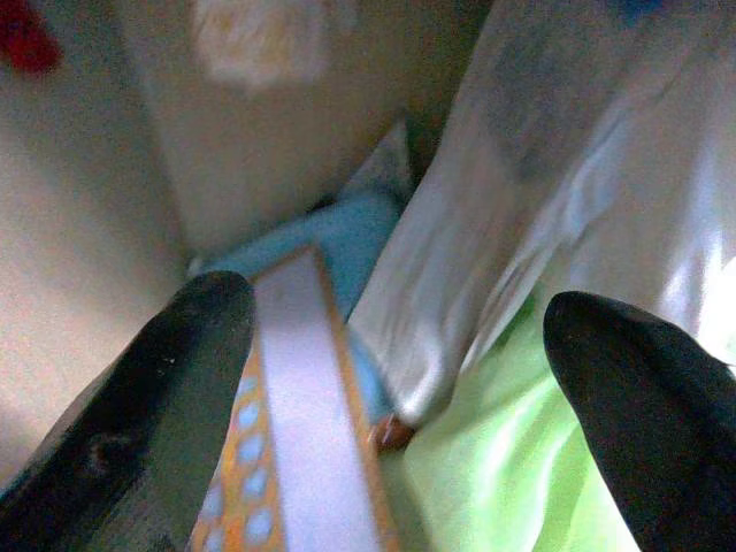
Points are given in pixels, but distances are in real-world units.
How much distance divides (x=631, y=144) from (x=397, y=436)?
0.30 m

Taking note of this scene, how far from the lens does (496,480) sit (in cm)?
29.5

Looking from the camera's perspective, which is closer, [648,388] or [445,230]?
[648,388]

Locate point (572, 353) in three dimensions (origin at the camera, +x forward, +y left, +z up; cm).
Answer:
(9.3, -4.0, -1.5)

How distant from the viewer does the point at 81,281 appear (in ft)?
1.21

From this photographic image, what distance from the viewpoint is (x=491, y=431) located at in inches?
12.29

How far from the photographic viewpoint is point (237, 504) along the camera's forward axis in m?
0.42

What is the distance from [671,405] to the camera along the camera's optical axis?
64 millimetres

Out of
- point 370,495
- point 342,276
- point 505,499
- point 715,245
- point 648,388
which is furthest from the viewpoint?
point 342,276

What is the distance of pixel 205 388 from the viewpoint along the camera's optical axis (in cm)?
7.4

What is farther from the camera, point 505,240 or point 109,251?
point 109,251

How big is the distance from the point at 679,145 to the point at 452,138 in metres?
0.24

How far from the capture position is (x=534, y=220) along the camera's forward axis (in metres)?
0.29

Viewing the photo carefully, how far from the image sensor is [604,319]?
8.3 centimetres

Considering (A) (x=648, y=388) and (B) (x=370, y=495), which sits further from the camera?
(B) (x=370, y=495)

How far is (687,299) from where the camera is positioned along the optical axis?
0.713 feet

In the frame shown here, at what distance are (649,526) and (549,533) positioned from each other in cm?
23.8

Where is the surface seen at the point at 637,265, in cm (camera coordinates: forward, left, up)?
(23.7, -13.5, 0.6)

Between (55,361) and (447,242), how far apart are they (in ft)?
1.03

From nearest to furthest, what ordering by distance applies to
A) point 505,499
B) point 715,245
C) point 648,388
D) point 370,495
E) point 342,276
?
point 648,388
point 715,245
point 505,499
point 370,495
point 342,276

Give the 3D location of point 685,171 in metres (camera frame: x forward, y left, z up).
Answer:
(0.207, -0.139, 0.046)

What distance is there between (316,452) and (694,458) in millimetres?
401

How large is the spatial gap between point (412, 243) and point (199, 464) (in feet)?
1.26
